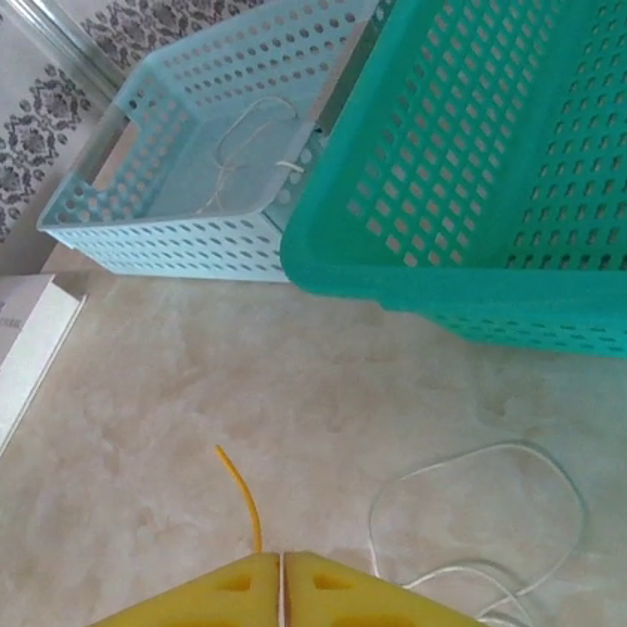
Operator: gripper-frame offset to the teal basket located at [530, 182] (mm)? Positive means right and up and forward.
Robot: [139, 24, 257]
